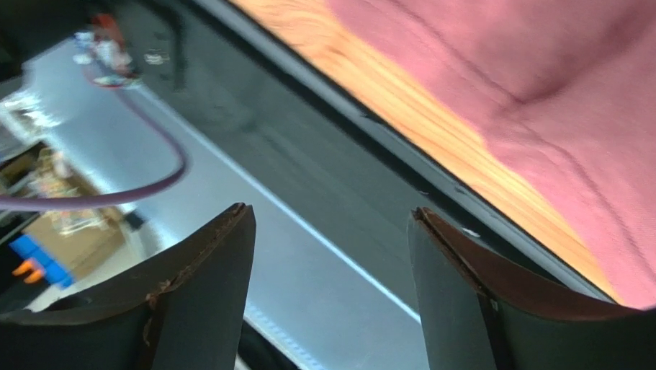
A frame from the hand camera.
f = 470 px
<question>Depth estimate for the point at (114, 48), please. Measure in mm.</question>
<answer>343 millimeters</answer>
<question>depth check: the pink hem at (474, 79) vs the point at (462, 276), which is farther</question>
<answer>The pink hem at (474, 79)</answer>
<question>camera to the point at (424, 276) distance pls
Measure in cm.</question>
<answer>12.2 centimeters</answer>
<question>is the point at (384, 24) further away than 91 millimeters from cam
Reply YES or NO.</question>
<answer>YES</answer>
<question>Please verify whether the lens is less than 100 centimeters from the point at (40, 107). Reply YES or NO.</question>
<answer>YES</answer>
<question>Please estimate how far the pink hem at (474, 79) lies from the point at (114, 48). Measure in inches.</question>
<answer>11.1 inches</answer>
